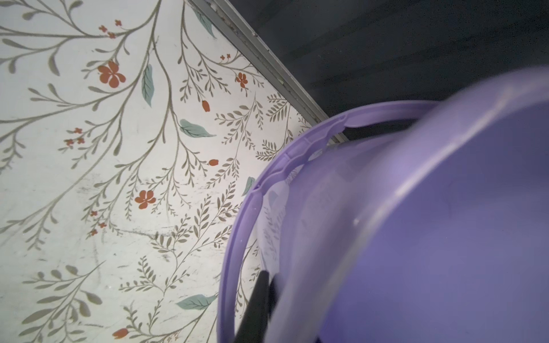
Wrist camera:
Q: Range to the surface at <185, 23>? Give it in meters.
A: 0.165 meters
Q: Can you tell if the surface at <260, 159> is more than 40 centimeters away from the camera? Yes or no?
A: no
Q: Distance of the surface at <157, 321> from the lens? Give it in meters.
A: 0.179 meters
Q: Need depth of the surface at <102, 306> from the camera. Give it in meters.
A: 0.153 meters
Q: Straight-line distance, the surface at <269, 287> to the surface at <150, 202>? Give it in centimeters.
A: 13.0 centimeters
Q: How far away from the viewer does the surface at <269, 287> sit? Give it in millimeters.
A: 91 millimeters
